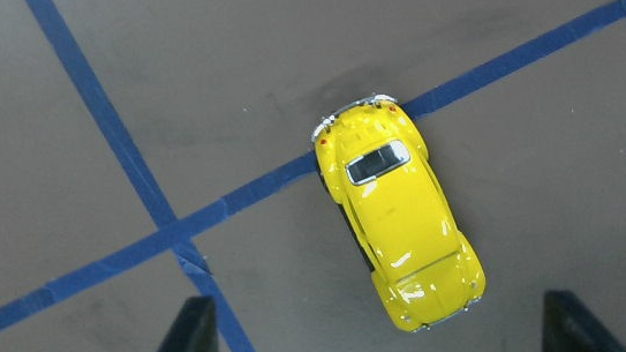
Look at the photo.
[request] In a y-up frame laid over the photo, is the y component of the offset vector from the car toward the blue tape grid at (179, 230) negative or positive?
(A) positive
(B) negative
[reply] B
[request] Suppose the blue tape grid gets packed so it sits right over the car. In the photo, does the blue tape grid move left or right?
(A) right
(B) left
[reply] A
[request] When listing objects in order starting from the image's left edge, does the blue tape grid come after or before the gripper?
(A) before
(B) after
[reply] A
